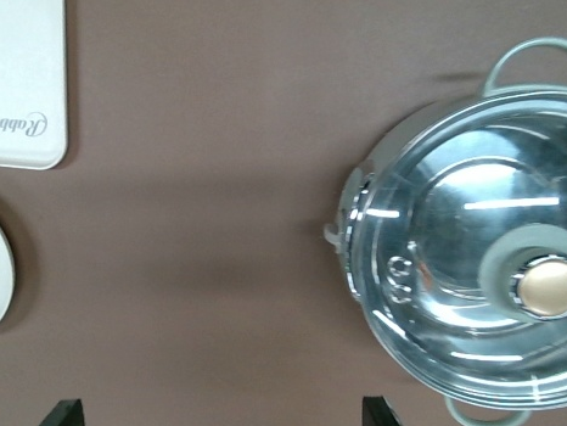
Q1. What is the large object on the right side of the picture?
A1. A pot with a lid

Q2. depth from camera for pixel (121, 310)
A2. 55.0 centimeters

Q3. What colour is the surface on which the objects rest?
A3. Brown

Q4. dist the pot at pixel (507, 282) to pixel (142, 313)?
A4. 39.9 centimeters

Q5. Can you tell how far the pot at pixel (507, 282) is from the camera?
A5. 31.2 centimeters

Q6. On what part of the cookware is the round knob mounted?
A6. On the glass lid

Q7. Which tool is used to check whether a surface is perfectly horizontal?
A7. A spirit level

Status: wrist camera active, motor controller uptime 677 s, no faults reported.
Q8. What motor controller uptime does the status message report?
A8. 677 s

Q9. What's the range from the camera to pixel (142, 313)?
A9. 54.7 centimeters

